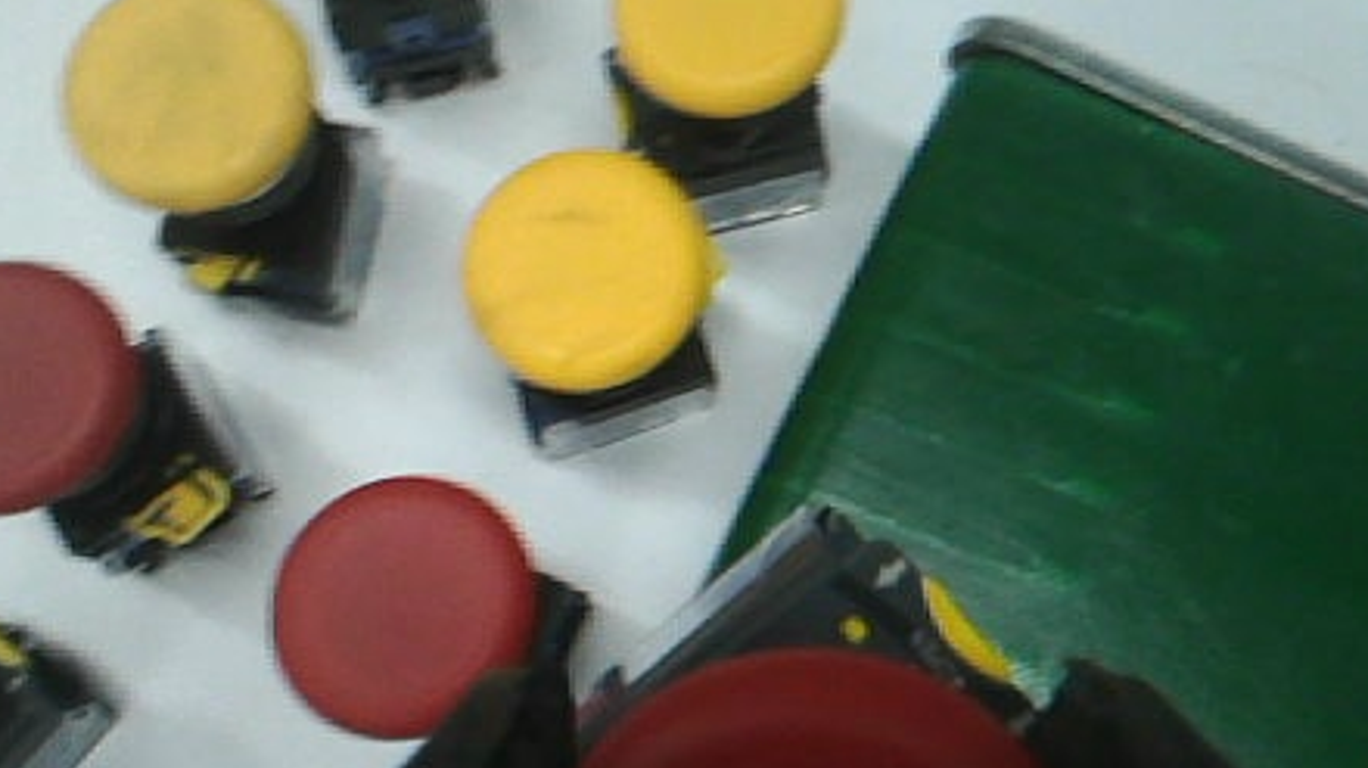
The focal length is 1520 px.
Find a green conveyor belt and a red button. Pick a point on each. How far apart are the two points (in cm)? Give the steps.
Green conveyor belt: at (1223, 433), depth ~ 24.2 cm
Red button: at (408, 586), depth ~ 22.6 cm
Difference across the image ~ 12.7 cm
Depth difference = 24.2 - 22.6 = 1.6 cm
Straight-line distance = sqrt(difference across the image**2 + depth difference**2) = sqrt(12.7**2 + 1.6**2) = 12.8 cm
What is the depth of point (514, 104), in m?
0.321
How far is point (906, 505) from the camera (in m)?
0.238
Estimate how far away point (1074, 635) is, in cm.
23.5
